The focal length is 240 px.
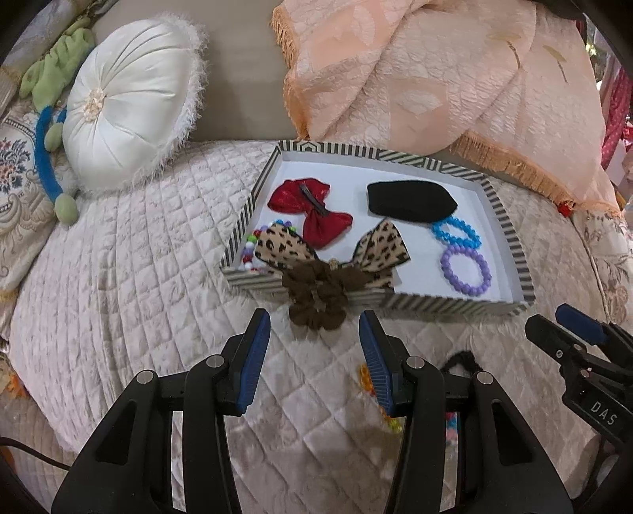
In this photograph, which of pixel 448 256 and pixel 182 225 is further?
pixel 182 225

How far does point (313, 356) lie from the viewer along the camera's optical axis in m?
0.196

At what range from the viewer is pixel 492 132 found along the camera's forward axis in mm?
290

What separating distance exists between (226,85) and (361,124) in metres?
0.276

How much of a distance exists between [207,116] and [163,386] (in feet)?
1.718

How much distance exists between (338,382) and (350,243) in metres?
0.146

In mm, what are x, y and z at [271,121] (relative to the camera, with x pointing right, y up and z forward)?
(-83, 271, 423)

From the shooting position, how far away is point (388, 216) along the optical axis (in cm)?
28.7

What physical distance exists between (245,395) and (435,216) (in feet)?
0.908

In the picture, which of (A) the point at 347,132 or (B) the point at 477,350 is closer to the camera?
(B) the point at 477,350

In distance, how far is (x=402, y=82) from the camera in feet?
0.972

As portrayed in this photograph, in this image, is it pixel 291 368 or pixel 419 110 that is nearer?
pixel 291 368

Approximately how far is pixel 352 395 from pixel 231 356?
135mm

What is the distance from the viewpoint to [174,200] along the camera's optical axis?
0.320m

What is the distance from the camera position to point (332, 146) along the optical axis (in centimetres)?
32.9

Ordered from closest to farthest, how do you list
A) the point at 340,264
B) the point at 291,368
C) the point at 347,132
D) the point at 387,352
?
the point at 387,352 → the point at 291,368 → the point at 340,264 → the point at 347,132

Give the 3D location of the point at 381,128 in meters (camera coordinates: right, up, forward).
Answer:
(0.114, 0.217, 0.354)

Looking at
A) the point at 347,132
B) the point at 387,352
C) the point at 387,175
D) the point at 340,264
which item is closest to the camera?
the point at 387,352

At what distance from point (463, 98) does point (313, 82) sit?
238 millimetres

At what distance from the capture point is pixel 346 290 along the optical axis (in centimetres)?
19.0

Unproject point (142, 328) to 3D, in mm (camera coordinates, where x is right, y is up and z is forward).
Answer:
(-179, -73, 203)

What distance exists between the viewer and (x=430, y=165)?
1.049 ft

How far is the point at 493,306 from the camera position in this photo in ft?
0.621
